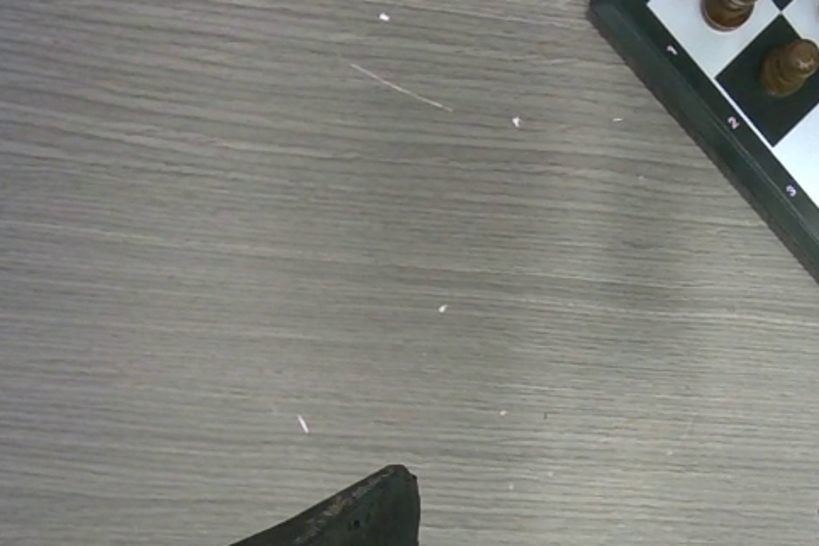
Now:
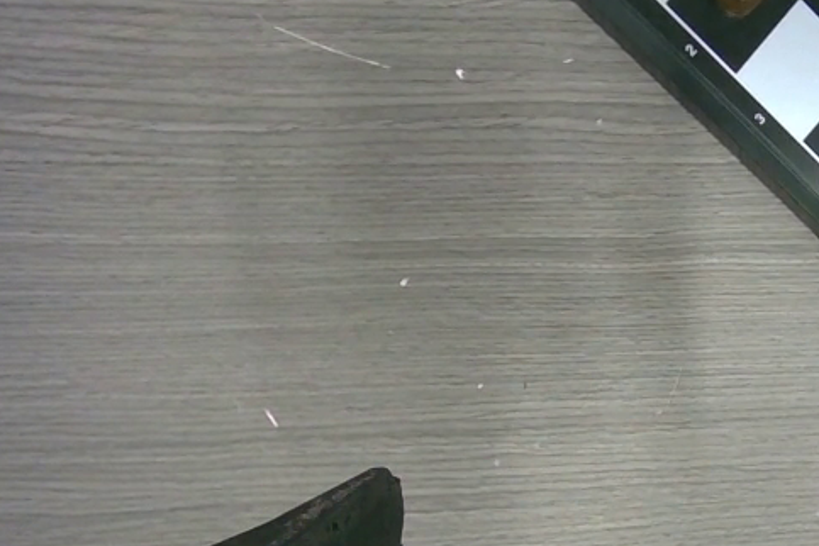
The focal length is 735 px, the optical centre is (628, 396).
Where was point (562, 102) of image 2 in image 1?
[608, 157]
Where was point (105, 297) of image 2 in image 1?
[162, 296]
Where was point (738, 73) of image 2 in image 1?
[774, 147]
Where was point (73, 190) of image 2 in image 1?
[146, 195]
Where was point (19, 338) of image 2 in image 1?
[77, 326]
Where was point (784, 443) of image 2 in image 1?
[784, 494]
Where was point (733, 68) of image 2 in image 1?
[770, 142]
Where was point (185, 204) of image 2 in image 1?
[247, 217]
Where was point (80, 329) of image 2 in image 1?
[135, 324]
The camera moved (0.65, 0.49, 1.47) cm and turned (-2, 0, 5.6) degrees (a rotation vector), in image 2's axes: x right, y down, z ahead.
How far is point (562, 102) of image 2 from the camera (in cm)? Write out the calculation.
Same point in image 1: (608, 157)
Lens distortion: small
Corrected for the turn = (608, 157) rotated by (2, 0, -5.6) degrees = (583, 131)
Disparity in y = 131 - 102 = 29 px
Pixels from centre = 131 - 396 = -265 px
Depth = (focal length * move down - pixels from centre * move ahead) / disparity = (735 * 0.49 - (-265) * 1.47) / 29 = (360.15 - (-389.55)) / 29 = 749.7 / 29 = 25.9 cm
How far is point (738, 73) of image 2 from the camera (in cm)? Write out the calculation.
Same point in image 1: (774, 147)
Lens distortion: small
Corrected for the turn = (774, 147) rotated by (2, 0, -5.6) degrees = (749, 105)
Disparity in y = 105 - 73 = 32 px
Pixels from centre = 105 - 396 = -291 px
Depth = (focal length * move down - pixels from centre * move ahead) / disparity = (735 * 0.49 - (-291) * 1.47) / 32 = (360.15 - (-427.77)) / 32 = 787.92 / 32 = 24.6 cm
